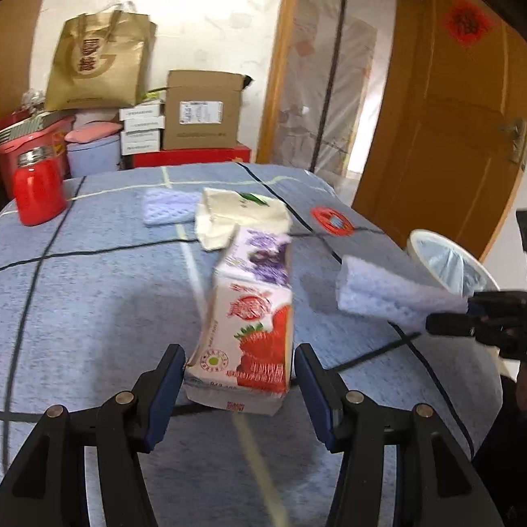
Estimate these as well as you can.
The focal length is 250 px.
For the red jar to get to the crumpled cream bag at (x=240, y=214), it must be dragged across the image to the right.
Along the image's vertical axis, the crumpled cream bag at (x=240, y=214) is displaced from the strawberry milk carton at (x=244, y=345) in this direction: up.
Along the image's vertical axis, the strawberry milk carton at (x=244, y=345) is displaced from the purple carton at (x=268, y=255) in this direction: down.
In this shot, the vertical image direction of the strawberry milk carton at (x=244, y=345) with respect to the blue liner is down.
